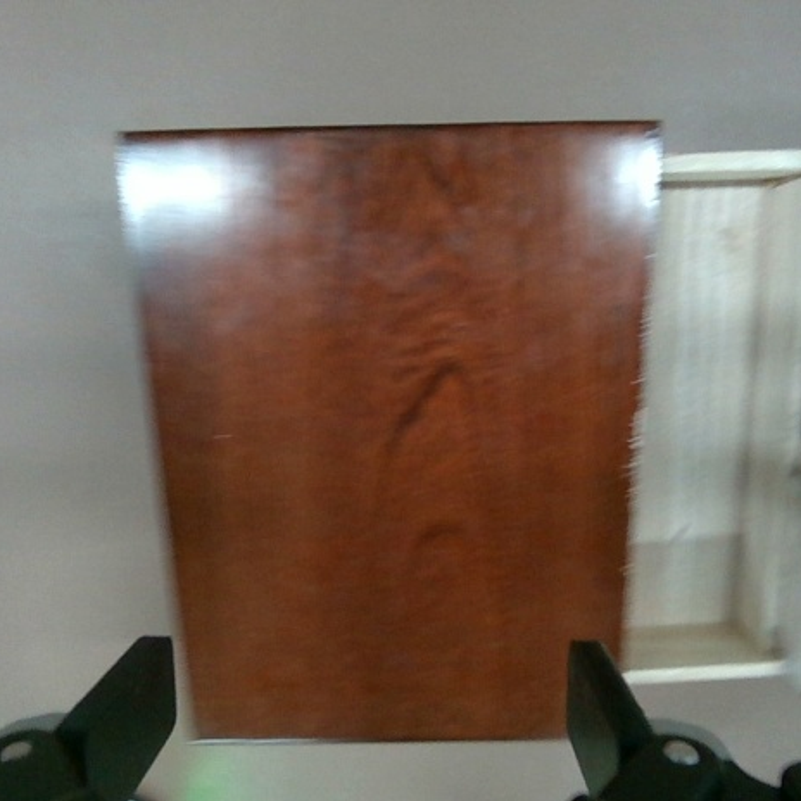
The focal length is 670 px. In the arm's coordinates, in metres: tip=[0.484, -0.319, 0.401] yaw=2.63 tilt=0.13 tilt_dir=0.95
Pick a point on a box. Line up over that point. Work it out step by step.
Box: at (399, 434)
Spot straight below the gripper: (398, 458)
Offset right in the image ~ 0.002 m
Offset up in the image ~ 0.014 m
Image right, in the arm's axes = (cos(yaw), sin(yaw)) = (cos(2.63), sin(2.63)) = (-0.872, 0.490)
Image up, in the arm's axes = (-sin(yaw), cos(yaw)) = (-0.490, -0.872)
Move = offset right * image right + offset up * image up = 0.002 * (-0.872, 0.490) + 0.014 * (-0.490, -0.872) = (-0.009, -0.011) m
New position = tip + move = (0.484, -0.319) + (-0.009, -0.011) = (0.475, -0.330) m
Distance to move = sqrt((-0.009)**2 + (-0.011)**2) = 0.014 m
Already lined up (within 0.02 m)? 0.014 < 0.02, so yes
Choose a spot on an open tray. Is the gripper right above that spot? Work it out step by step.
Open tray: at (719, 397)
Spot straight below the gripper: (398, 458)
Offset right in the image ~ 0.206 m
Offset up in the image ~ 0.013 m
Image right, in the arm's axes = (cos(yaw), sin(yaw)) = (cos(2.63), sin(2.63)) = (-0.872, 0.490)
Image up, in the arm's axes = (-sin(yaw), cos(yaw)) = (-0.490, -0.872)
Move = offset right * image right + offset up * image up = 0.206 * (-0.872, 0.490) + 0.013 * (-0.490, -0.872) = (-0.186, 0.090) m
New position = tip + move = (0.484, -0.319) + (-0.186, 0.090) = (0.298, -0.229) m
Distance to move = sqrt((-0.186)**2 + 0.090**2) = 0.207 m
Lined up (within 0.02 m)? 0.207 >= 0.02, so no
